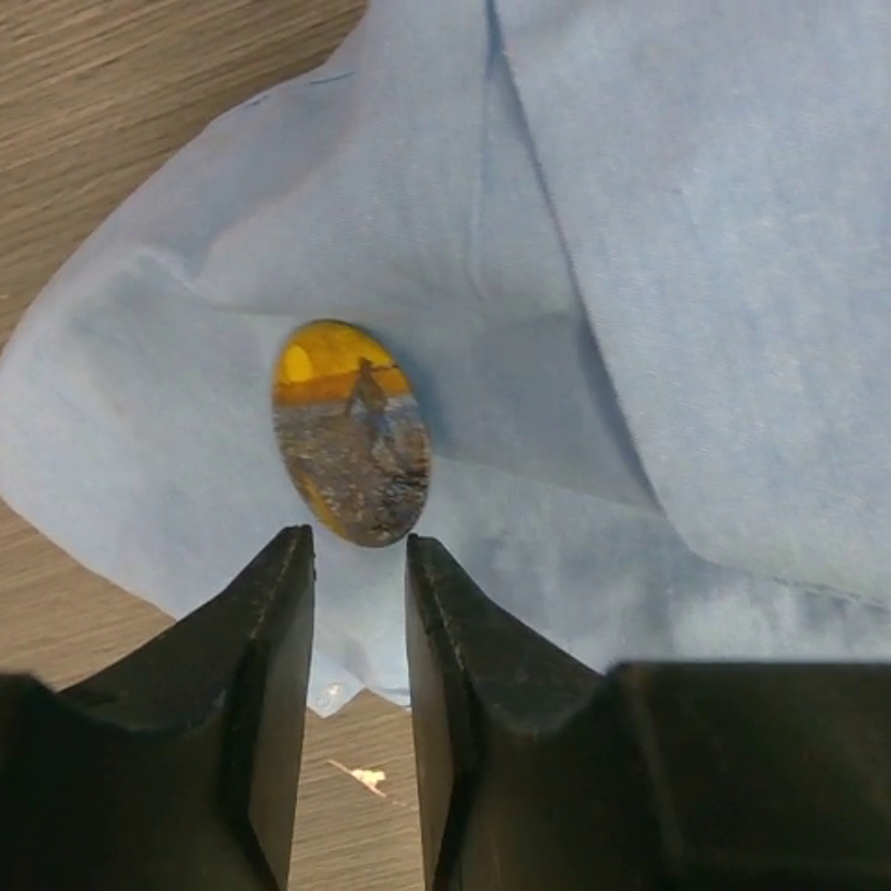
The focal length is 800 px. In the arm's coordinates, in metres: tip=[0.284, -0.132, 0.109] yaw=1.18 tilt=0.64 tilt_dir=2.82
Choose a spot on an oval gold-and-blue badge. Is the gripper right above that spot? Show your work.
Oval gold-and-blue badge: pixel (333, 440)
Spot straight below the gripper: (352, 545)
Gap right in the picture ≈ -0.003 m
Gap up in the picture ≈ 0.020 m
Picture right, in the arm's axes = (cos(yaw), sin(yaw)) = (cos(1.18), sin(1.18)) = (0.381, 0.925)
Picture up, in the arm's axes = (-sin(yaw), cos(yaw)) = (-0.925, 0.381)
Move = gap right × picture right + gap up × picture up = -0.003 × (0.381, 0.925) + 0.020 × (-0.925, 0.381) = (-0.020, 0.005) m
Target = tip + move = (0.284, -0.132) + (-0.020, 0.005) = (0.264, -0.127) m
Distance to move = √((-0.020)² + 0.005²) = 0.021 m
Lined up (within 0.02 m)? 0.021 ≥ 0.02, so no
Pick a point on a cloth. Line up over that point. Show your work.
Cloth: pixel (732, 242)
Spot straight below the gripper: (352, 545)
Gap right in the picture ≈ 0.046 m
Gap up in the picture ≈ 0.054 m
Picture right, in the arm's axes = (cos(yaw), sin(yaw)) = (cos(1.18), sin(1.18)) = (0.381, 0.925)
Picture up, in the arm's axes = (-sin(yaw), cos(yaw)) = (-0.925, 0.381)
Move = gap right × picture right + gap up × picture up = 0.046 × (0.381, 0.925) + 0.054 × (-0.925, 0.381) = (-0.032, 0.063) m
Target = tip + move = (0.284, -0.132) + (-0.032, 0.063) = (0.252, -0.069) m
Distance to move = √((-0.032)² + 0.063²) = 0.071 m
Lined up to begin with (within 0.02 m)? 0.071 ≥ 0.02, so no
